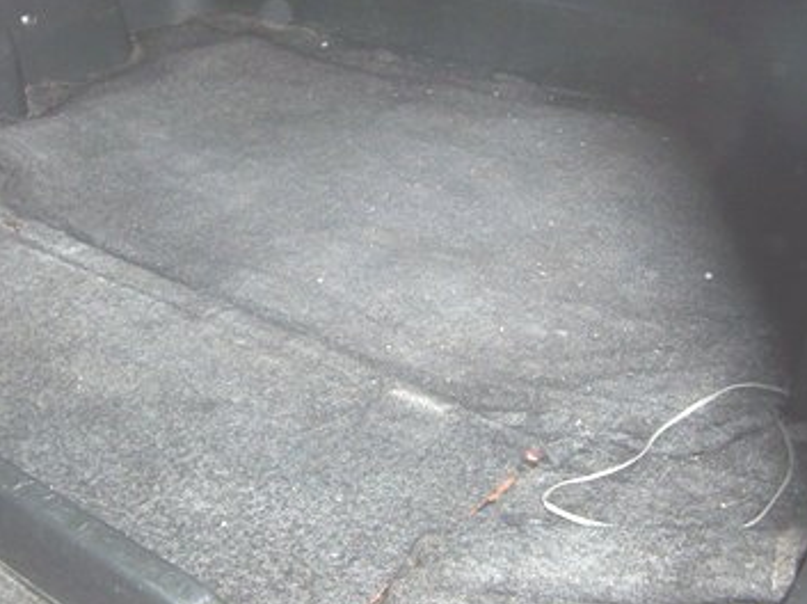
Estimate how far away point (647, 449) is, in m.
0.793
